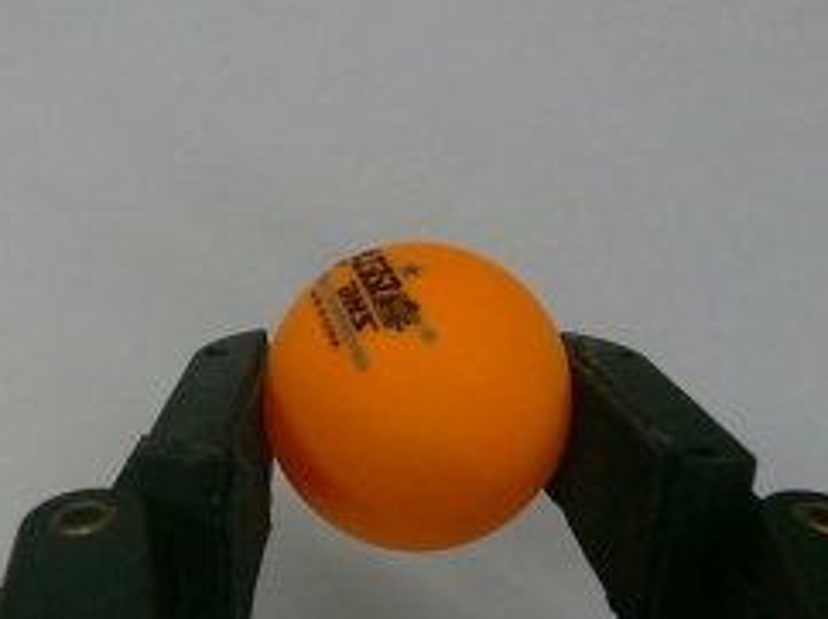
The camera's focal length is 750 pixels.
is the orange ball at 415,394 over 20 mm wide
yes

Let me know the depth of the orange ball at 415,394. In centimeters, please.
6.9 cm.

